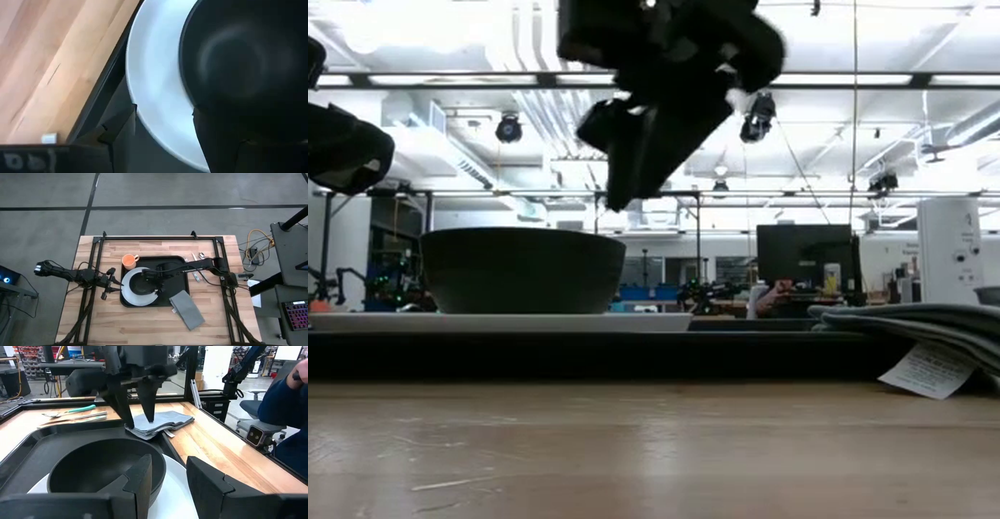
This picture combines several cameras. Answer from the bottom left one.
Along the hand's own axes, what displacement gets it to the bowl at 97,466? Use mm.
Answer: 116 millimeters left, then 97 millimeters down, then 147 millimeters forward
